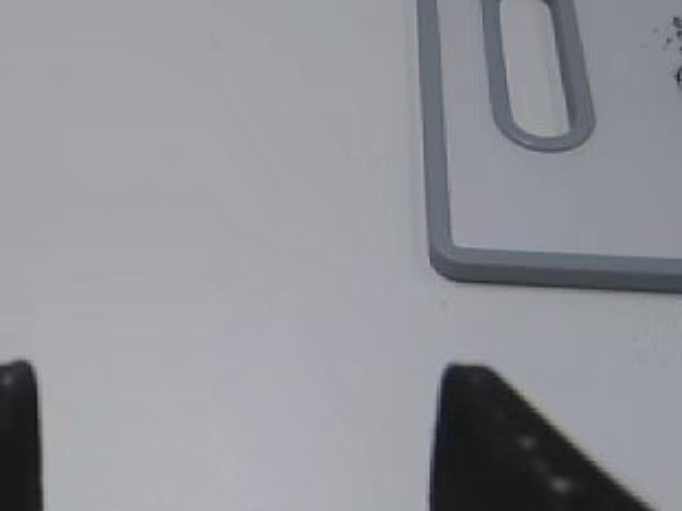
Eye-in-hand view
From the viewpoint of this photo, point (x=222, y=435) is 37.6 cm away.
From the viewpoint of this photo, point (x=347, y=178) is 44.2 cm away.
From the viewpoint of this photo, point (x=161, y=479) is 36.6 cm away.
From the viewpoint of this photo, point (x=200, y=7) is 49.7 cm away.
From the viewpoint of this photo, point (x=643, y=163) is 44.4 cm away.
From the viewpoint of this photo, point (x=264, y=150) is 44.9 cm away.
